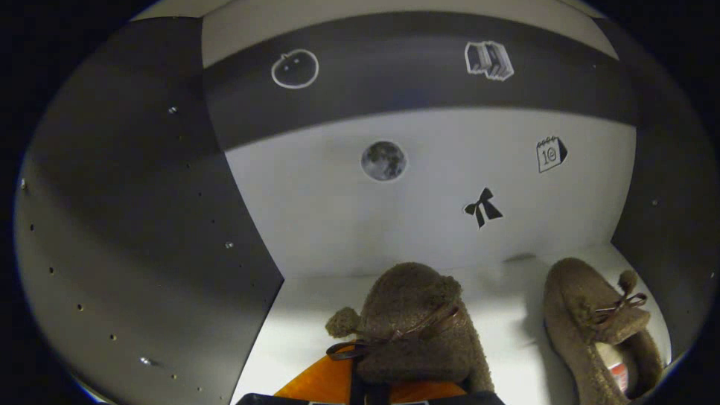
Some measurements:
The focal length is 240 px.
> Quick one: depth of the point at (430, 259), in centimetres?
25.5 cm.
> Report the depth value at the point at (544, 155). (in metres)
0.178 m.
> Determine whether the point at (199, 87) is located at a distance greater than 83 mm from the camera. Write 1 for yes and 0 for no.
1
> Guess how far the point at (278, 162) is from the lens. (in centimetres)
21.6 cm.
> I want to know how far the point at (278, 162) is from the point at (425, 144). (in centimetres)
13.6 cm.
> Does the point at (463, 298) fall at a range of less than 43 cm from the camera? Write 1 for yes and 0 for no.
1
